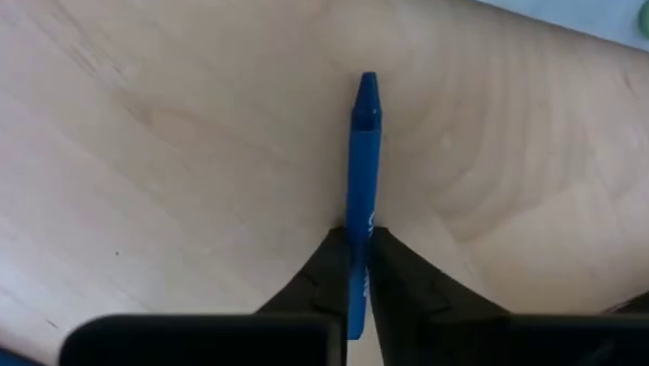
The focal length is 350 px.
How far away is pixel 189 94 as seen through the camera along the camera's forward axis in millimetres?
66

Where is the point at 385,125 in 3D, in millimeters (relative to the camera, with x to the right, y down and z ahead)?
(13, -12, 75)

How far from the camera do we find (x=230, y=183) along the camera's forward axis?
7.6 centimetres

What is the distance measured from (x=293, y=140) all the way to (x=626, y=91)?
0.07 meters

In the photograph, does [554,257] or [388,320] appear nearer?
[388,320]

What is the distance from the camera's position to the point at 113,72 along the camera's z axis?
0.206 feet

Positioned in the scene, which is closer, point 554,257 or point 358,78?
point 358,78

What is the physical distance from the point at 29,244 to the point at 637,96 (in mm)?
140

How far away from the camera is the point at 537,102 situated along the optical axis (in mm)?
75

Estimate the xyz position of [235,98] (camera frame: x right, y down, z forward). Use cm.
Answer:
(-1.7, -1.6, 6.7)

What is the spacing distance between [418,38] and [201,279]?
0.07 metres

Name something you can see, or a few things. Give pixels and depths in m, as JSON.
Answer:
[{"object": "blue crayon", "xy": [362, 191], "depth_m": 0.083}, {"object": "pale wood-grain table", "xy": [160, 148], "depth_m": 0.071}]

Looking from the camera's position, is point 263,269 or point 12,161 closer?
point 12,161

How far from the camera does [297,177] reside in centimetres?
7.7

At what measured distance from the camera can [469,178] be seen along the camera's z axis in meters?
0.08

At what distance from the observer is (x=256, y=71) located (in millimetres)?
65

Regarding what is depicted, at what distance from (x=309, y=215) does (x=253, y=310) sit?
3.6cm

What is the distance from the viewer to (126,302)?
0.298 ft
